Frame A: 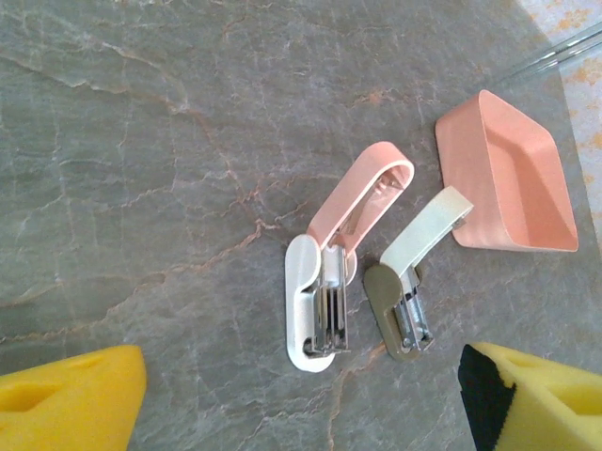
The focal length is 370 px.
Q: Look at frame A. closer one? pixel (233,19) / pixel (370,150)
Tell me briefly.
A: Pixel (370,150), by the look of it.
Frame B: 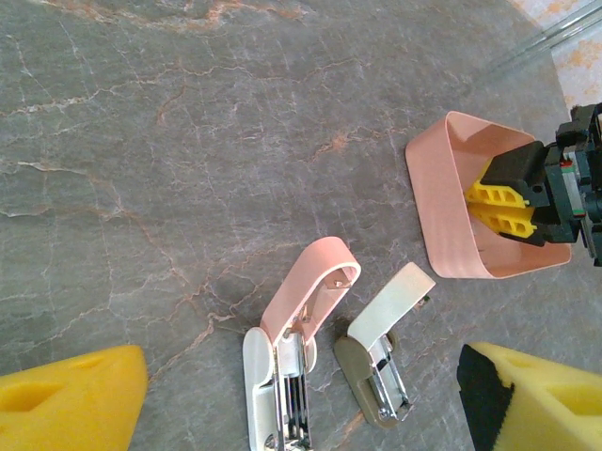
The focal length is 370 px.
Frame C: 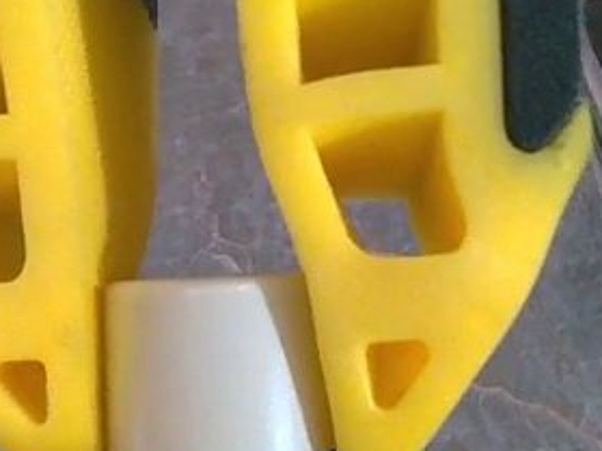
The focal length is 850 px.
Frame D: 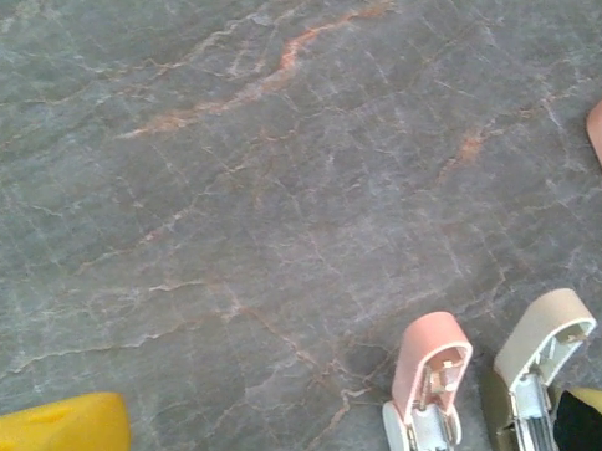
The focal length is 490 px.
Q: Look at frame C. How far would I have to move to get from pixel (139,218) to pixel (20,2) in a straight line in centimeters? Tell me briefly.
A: 2.9 cm
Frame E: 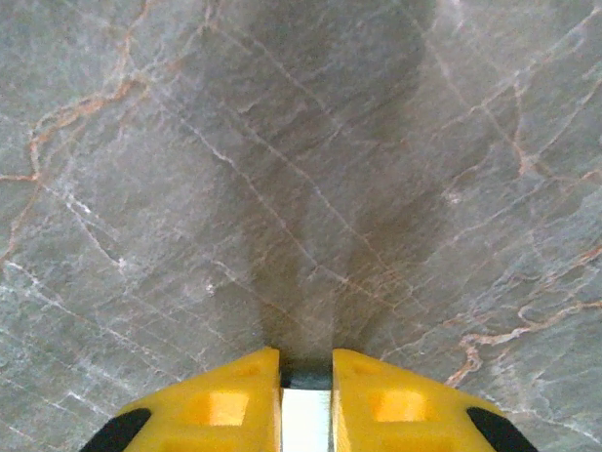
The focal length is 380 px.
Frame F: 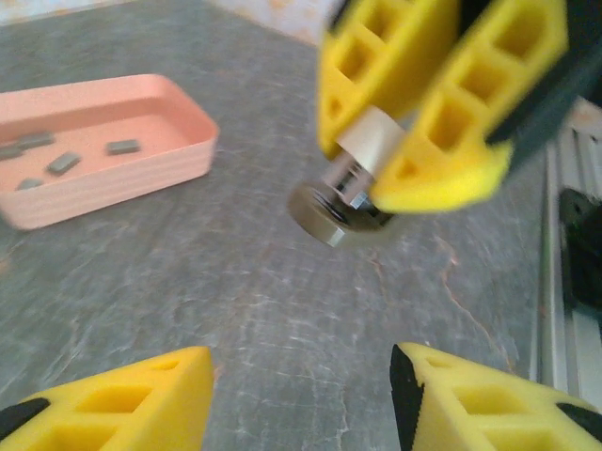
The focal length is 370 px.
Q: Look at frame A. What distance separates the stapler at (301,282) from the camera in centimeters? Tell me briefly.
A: The stapler at (301,282) sits about 17.8 cm away.
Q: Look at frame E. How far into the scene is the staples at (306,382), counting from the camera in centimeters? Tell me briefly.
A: 9.5 cm, roughly.
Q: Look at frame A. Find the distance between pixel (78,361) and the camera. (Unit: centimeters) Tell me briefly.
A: Pixel (78,361) sits about 8.3 cm away.
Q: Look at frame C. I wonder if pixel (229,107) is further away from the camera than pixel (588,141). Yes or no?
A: Yes.
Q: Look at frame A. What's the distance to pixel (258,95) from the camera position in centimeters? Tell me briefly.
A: I'd estimate 20.5 cm.
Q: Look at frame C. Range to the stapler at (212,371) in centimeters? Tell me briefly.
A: It's roughly 6.8 cm from the lens.
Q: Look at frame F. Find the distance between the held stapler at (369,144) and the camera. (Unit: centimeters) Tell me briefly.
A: About 10.6 cm.
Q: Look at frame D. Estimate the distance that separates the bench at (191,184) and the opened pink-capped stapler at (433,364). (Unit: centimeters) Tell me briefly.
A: Looks like 14.4 cm.
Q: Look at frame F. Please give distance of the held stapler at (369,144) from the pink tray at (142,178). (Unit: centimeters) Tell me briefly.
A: Somewhere around 24.6 cm.
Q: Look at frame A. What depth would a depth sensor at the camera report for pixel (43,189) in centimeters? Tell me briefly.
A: The camera is 13.1 cm from pixel (43,189).
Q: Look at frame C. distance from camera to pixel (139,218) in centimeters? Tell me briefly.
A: The depth is 8.6 cm.
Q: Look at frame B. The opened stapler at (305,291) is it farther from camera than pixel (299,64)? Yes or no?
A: No.
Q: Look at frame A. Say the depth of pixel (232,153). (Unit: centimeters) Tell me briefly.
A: Maybe 18.5 cm.
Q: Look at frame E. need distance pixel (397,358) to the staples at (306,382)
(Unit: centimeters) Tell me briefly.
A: I get 2.3 cm.
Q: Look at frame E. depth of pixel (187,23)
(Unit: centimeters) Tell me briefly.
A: About 6.1 cm.
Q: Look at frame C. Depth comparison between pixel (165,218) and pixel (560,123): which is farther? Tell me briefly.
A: Pixel (165,218) sits farther back.
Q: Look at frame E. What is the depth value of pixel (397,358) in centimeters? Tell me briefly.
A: Maybe 9.0 cm.
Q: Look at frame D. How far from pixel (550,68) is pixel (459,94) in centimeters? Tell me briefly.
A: 6.7 cm or so.
